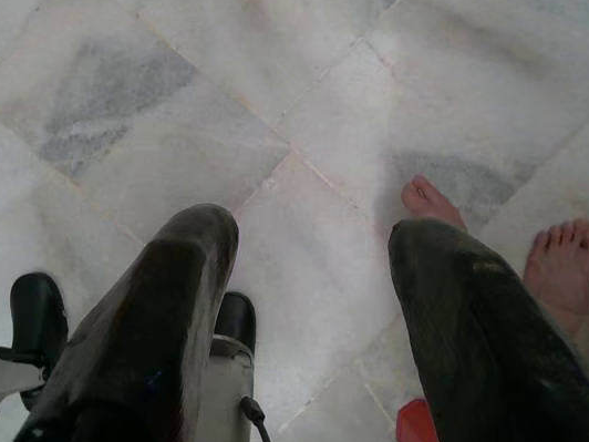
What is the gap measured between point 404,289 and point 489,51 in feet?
2.31

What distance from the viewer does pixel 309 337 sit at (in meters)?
0.66

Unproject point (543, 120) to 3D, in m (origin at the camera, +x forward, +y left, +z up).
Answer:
(0.688, -0.380, 0.155)

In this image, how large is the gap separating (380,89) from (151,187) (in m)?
0.38

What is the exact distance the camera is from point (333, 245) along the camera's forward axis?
666 millimetres

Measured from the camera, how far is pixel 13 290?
644 mm

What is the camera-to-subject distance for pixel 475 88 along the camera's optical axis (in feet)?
2.24

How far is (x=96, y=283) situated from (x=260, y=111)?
0.36 metres

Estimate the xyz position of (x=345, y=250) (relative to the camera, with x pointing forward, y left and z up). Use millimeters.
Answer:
(667, -75, -44)

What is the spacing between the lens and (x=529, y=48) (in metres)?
0.69

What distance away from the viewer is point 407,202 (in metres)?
0.57

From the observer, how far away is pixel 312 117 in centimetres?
67.0

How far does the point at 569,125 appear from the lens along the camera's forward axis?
27.16 inches

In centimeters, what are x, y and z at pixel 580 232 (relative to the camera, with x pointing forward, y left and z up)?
(66.5, -41.8, -1.6)

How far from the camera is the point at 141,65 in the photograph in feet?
2.17

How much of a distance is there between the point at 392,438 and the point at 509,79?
1.859ft

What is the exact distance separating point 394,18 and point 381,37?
0.04 m

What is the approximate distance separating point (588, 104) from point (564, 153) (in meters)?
0.09
